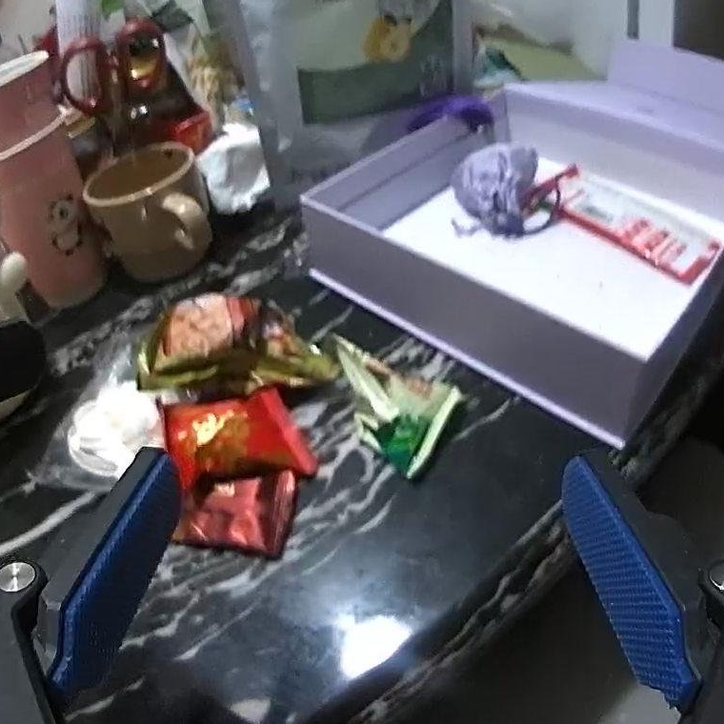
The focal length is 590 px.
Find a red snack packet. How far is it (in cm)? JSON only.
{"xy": [223, 440], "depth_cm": 24.7}
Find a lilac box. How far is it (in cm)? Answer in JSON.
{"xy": [556, 315], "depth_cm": 24.2}
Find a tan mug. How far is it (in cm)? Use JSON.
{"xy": [149, 199], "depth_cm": 35.6}
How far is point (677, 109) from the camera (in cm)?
49.1
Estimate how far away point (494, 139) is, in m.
0.461
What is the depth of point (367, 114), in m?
0.420
